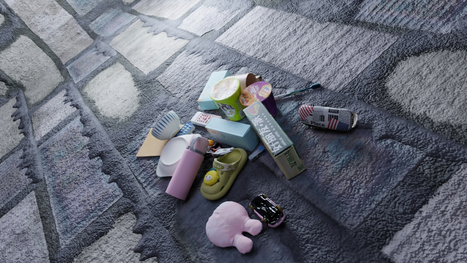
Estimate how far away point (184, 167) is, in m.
0.987
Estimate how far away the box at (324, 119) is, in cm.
94.8
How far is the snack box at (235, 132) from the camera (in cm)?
108.1
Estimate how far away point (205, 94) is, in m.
1.284
